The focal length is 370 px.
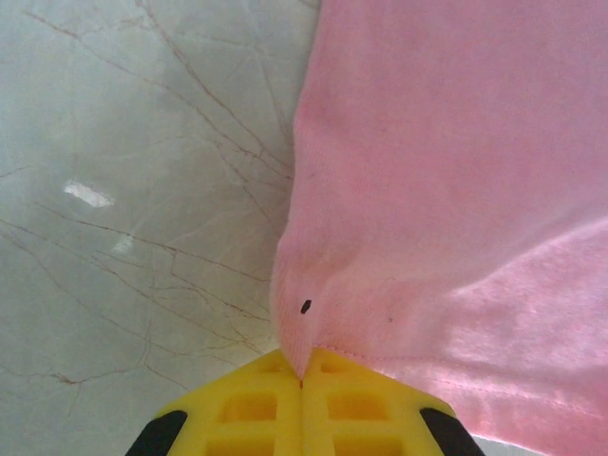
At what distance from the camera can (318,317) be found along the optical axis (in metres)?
0.094

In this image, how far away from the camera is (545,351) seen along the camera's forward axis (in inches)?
4.45

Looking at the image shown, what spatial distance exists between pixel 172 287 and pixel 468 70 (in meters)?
0.086

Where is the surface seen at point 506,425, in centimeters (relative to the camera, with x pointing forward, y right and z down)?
(11.9, 6.7, 6.3)

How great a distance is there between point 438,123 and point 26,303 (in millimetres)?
104

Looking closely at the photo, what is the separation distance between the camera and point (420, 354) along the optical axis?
10.6 centimetres

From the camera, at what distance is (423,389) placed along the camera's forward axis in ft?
0.358

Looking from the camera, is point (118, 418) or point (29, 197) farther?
point (118, 418)

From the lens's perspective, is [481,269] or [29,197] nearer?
[29,197]

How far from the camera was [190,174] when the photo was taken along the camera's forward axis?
81 millimetres

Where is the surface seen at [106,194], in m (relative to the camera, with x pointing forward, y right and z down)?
(0.080, -0.041, -0.008)

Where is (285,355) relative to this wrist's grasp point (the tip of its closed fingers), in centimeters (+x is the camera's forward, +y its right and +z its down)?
(-0.9, -0.4, -0.7)

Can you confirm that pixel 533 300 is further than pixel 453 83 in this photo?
Yes

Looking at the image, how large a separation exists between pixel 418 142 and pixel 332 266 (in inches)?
1.41

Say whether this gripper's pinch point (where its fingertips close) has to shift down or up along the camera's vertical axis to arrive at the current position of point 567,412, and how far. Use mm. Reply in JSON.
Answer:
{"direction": "down", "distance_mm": 25}

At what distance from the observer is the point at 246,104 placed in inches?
3.08

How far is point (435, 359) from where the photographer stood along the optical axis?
0.107m

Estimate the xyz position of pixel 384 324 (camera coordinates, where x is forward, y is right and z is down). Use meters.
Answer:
(0.100, 0.023, 0.026)

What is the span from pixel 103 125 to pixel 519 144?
9.6cm

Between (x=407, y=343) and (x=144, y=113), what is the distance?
0.286 ft

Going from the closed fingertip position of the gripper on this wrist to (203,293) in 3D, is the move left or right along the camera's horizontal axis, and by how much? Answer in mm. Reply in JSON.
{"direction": "left", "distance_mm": 24}

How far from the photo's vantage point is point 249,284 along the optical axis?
0.092m

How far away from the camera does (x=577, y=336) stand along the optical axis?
0.113m

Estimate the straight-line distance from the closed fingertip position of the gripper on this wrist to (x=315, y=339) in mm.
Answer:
8

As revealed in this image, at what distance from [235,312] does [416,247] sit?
4.8cm
